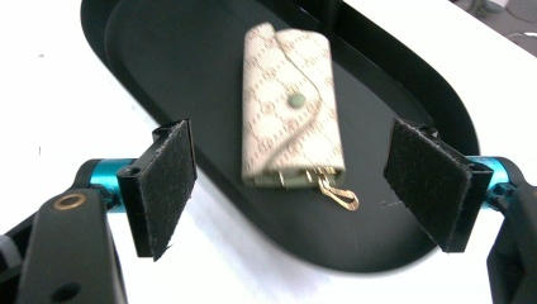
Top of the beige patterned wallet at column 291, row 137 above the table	1.4 in
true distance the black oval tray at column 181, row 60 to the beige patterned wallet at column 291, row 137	4.5 in
